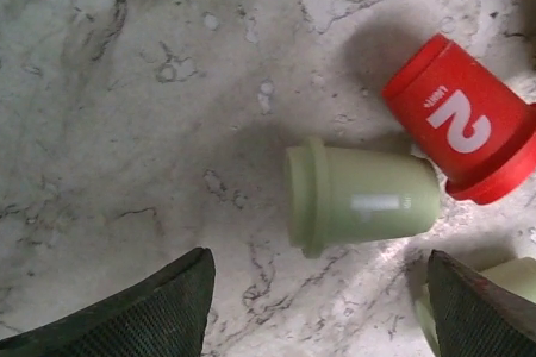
The lateral offset of the green capsule from the gripper fingertips is 16 mm to the right.
